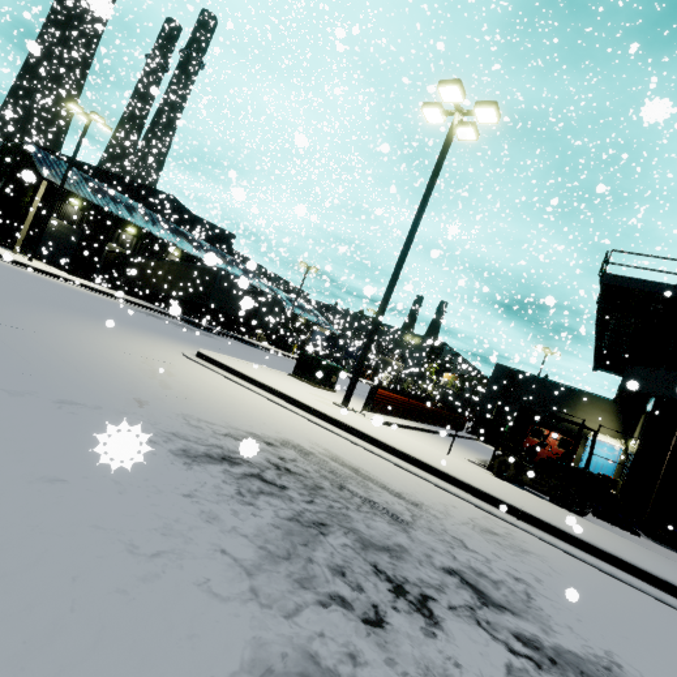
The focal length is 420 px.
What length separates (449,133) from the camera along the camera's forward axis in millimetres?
13083

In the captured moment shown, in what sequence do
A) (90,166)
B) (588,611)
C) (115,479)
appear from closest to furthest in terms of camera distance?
(115,479), (588,611), (90,166)

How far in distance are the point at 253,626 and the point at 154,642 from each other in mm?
536

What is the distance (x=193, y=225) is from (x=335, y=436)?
41.2 meters

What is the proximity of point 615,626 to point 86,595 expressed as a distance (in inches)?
196

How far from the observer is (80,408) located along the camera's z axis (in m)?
4.66

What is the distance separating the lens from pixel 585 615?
4208 millimetres

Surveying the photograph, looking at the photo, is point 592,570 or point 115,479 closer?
point 115,479

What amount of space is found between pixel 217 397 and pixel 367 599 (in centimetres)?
595

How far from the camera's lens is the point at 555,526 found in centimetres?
697

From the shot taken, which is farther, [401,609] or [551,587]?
[551,587]

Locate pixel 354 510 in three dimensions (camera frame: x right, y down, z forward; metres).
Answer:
(0.19, 1.98, 4.70)

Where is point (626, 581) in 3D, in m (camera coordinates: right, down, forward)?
(4.33, 3.65, 6.00)

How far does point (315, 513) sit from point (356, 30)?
10.8 meters

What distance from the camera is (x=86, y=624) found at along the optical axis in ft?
6.19

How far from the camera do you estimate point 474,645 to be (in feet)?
9.42

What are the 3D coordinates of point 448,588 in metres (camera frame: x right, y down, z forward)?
(0.97, 2.22, 3.59)

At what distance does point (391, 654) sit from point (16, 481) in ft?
8.69

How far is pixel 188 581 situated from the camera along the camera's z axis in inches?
96.1

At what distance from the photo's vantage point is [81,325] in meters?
10.8

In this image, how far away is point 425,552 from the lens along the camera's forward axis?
4260 millimetres

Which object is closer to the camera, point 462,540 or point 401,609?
point 401,609

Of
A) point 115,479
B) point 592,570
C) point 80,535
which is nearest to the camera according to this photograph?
point 80,535
